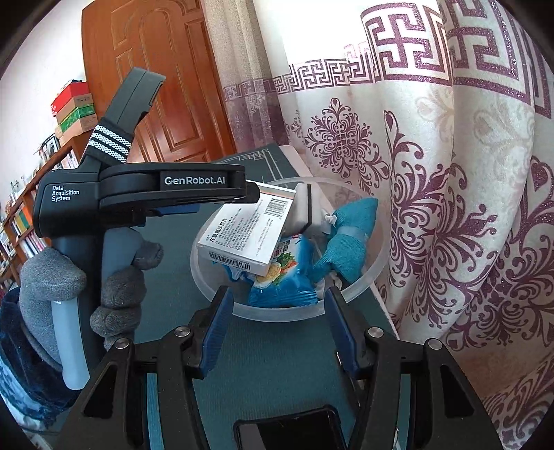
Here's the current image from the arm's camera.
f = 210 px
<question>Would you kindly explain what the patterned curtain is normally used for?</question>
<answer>A curtain is normally used to cover a window or doorway for privacy or to block light.</answer>
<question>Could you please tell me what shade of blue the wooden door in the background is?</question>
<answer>The door is brown, not blue.</answer>
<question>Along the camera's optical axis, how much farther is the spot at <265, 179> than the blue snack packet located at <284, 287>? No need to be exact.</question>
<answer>The spot at <265, 179> sits 26 centimetres further back.</answer>
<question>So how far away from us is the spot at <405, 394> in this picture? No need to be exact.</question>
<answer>Somewhere near 10 centimetres.</answer>
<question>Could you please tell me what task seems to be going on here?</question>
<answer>Handling items in a clear bowl</answer>
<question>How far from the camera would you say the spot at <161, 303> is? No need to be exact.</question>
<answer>Roughly 22 centimetres.</answer>
